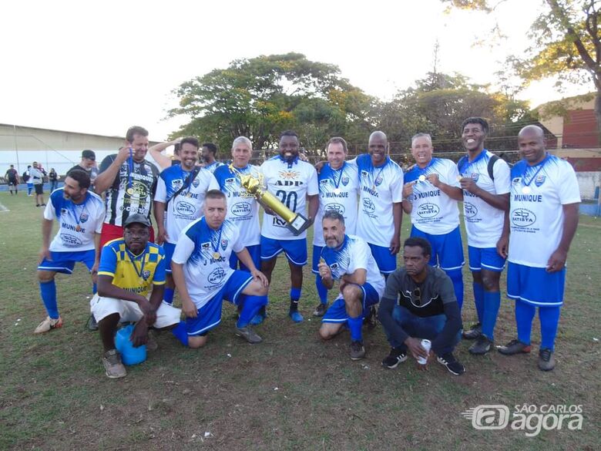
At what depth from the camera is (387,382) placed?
11.5 feet

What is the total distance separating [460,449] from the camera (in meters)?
2.67

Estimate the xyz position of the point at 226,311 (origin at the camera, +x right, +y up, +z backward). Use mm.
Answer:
(-977, -1134, -5246)

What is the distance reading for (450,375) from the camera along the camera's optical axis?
3594 millimetres

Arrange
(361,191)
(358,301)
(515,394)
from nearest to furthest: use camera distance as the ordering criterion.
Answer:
(515,394), (358,301), (361,191)

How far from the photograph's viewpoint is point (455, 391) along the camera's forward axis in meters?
3.34

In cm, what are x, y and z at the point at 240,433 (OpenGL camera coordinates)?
(-42, -147, -282)

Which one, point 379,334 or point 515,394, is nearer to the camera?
point 515,394

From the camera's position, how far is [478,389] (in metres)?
3.37

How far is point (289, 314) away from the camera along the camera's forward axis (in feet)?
16.6

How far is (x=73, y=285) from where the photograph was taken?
620 cm

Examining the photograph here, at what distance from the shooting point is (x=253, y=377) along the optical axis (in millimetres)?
3578

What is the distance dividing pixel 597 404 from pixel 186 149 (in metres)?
4.58

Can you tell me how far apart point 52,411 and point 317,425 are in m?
2.02

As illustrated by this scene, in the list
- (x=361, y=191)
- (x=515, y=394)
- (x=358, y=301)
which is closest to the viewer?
(x=515, y=394)

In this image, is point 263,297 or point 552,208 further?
point 263,297

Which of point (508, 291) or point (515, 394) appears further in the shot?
point (508, 291)

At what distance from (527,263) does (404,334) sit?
1378 millimetres

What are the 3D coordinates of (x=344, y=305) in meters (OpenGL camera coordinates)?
(0.47, -0.84, -4.20)

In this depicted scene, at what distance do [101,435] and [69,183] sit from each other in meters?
2.72

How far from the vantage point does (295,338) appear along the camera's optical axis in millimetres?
4391

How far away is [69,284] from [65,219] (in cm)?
228

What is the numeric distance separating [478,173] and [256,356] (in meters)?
2.91
